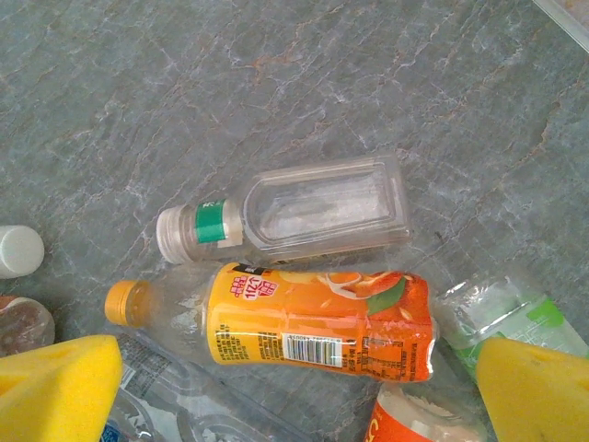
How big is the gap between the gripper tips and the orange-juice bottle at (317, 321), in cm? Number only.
10.4
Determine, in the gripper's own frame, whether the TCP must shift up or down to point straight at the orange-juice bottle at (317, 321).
down
